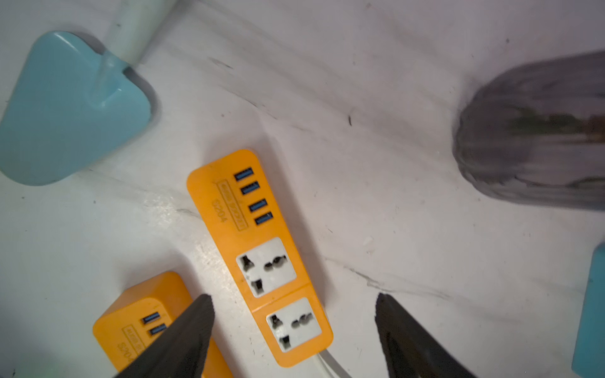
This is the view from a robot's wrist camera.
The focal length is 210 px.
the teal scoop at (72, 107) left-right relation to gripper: Left.
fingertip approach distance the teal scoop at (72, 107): 0.083 m.
